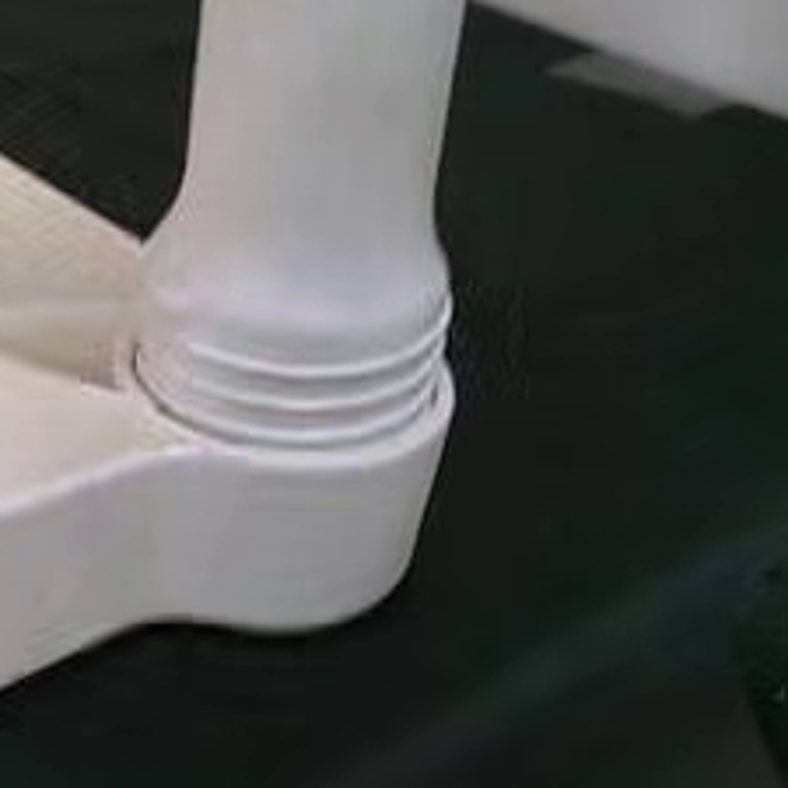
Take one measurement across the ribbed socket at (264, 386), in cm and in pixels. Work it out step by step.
Physical size ≈ 4.8 cm
Opposite edges: (150, 394), (444, 374)
Size in pixels = √((444 - 150)² + (394 - 374)²) = 295 px
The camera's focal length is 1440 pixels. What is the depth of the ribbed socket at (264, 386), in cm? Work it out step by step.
Distance from the camera = focal length × physical size / size in pixels = 1440 × 4.8 / 295 = 23.4 cm
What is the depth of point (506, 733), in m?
0.246
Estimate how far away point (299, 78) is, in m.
0.217
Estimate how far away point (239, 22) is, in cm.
21.8
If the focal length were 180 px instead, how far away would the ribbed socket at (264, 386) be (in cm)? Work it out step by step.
Distance from the camera = focal length × physical size / size in pixels = 180 × 4.8 / 295 = 2.9 cm
